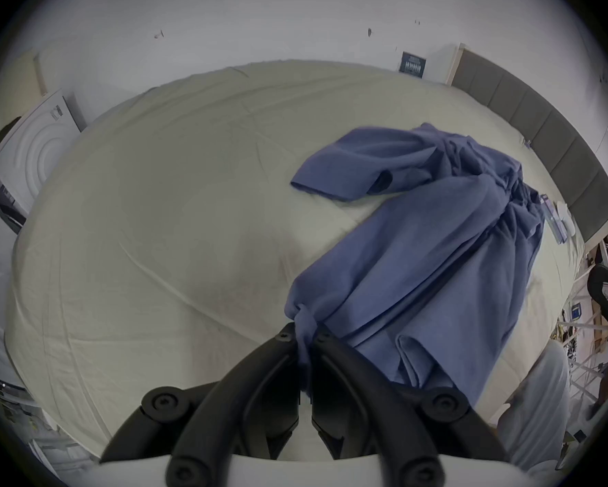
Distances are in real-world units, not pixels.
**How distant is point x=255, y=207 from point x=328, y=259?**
Roughly 9.1 centimeters in a straight line.

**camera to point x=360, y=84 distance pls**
Its depth is about 38.7 centimeters.

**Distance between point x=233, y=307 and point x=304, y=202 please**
My estimate is 11.8 centimeters.

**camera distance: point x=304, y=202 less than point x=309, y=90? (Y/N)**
Y

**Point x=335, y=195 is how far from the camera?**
Depth: 19.0 centimeters.

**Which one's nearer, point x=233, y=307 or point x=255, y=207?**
Looks like point x=233, y=307.

